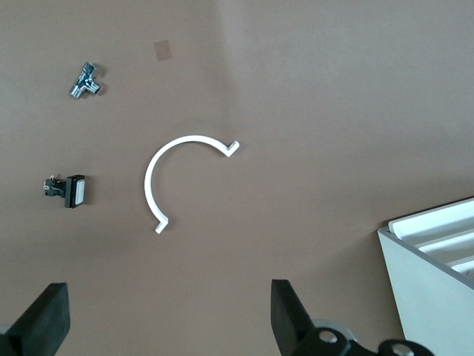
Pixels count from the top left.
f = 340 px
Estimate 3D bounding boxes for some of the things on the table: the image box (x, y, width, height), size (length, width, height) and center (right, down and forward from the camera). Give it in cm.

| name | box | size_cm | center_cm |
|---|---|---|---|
| black electrical connector | [43, 175, 43, 33] | [6.6, 4.9, 3.2] | [-28.1, 1.8, 53.4] |
| white curved plastic part | [144, 135, 95, 99] | [19.6, 9.3, 2.2] | [-9.5, -1.2, 55.9] |

